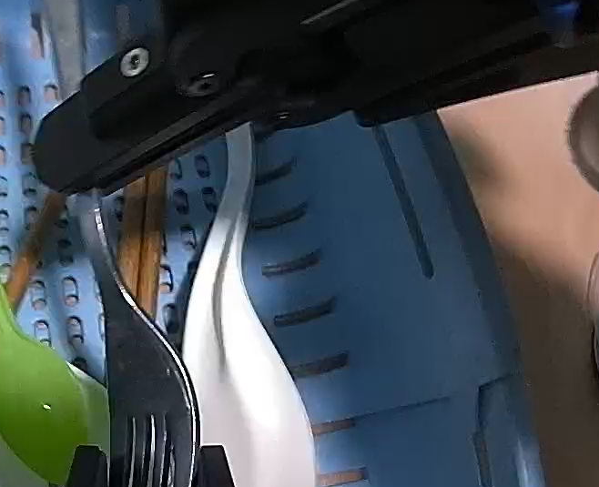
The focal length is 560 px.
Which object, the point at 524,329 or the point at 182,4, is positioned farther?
the point at 524,329

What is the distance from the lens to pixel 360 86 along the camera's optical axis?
4.33 inches

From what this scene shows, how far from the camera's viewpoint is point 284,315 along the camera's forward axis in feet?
0.603

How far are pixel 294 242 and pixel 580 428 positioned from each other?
0.435 ft

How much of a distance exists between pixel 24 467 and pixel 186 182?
0.112m

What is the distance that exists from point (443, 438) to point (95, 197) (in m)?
0.103

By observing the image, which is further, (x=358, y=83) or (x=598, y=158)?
(x=358, y=83)

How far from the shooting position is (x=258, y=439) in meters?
0.138

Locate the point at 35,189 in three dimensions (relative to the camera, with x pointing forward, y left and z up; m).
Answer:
(0.176, 0.089, 0.020)

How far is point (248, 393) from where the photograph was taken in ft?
0.461

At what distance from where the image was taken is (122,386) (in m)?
0.113

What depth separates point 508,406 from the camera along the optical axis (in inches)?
4.63

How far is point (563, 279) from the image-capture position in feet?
0.707

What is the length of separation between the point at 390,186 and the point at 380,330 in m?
0.041

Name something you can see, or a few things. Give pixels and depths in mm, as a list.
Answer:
- green spoon (25, 397): 124 mm
- metal fork (147, 406): 112 mm

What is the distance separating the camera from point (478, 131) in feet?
0.763

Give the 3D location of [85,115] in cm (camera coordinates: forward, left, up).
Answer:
(10.4, 4.1, 2.7)

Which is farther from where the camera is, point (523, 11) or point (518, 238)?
point (518, 238)
